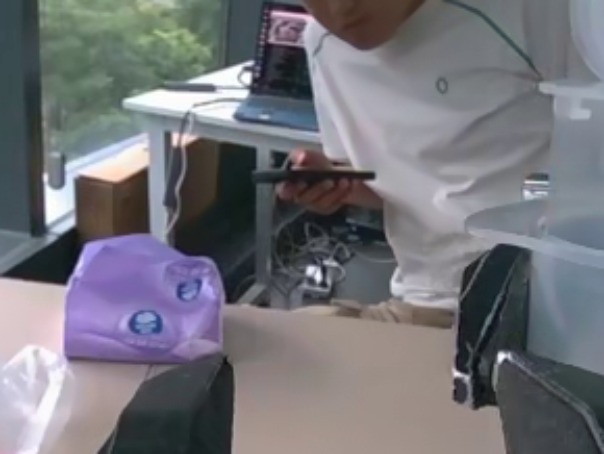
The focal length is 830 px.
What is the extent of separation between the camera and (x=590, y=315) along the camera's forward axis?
0.453 ft

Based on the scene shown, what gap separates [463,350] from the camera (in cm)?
14.9

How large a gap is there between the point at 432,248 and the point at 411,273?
0.04m

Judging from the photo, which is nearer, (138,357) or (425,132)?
(138,357)

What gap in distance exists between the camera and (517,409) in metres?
0.10

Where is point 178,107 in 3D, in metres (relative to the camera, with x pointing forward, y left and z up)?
(1.297, 0.184, 0.176)

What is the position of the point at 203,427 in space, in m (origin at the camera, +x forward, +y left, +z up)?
(0.076, 0.009, -0.019)

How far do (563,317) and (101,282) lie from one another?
48.4cm

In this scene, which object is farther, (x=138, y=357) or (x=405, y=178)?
(x=405, y=178)

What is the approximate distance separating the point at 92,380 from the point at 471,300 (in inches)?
18.06

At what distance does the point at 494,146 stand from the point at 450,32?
0.14 meters

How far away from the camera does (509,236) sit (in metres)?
0.15

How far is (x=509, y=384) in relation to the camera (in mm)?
105

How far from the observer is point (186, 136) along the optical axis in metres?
1.32

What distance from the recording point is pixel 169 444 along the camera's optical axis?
7.1 centimetres

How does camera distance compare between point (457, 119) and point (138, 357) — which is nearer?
point (138, 357)

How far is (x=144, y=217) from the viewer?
4.617 ft

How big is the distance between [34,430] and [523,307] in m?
0.36

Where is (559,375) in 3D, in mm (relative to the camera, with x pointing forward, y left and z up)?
(87, -27, -16)

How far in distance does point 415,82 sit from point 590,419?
951 mm

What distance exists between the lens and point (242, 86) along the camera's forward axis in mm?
1430
